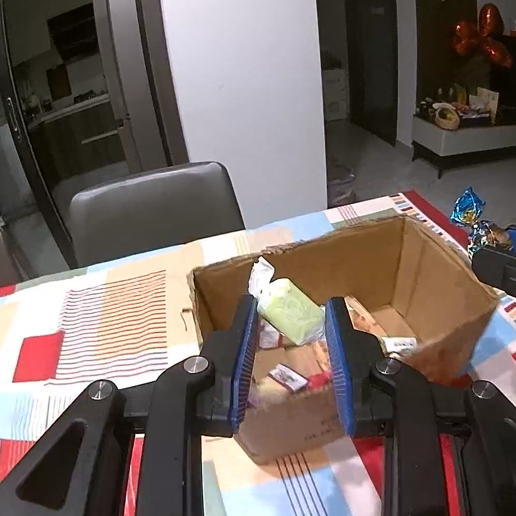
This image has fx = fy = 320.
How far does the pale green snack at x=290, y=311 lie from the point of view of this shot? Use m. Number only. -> 0.115
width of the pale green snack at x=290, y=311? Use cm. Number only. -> 1.7
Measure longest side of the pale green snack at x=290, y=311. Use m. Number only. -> 0.029
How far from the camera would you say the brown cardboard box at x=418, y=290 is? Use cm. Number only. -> 34.4
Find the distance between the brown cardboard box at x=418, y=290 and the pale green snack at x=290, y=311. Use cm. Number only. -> 27.5
